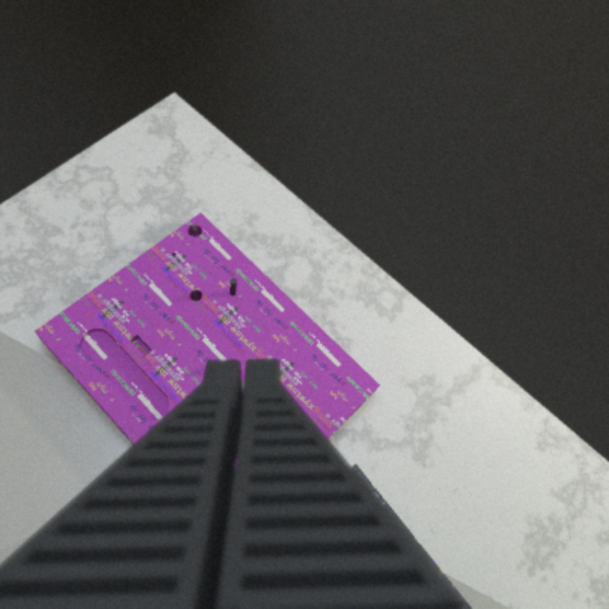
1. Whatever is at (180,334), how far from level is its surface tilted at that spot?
0 degrees.
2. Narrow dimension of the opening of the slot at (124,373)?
1 inch.
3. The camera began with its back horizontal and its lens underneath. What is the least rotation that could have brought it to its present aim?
27 degrees.
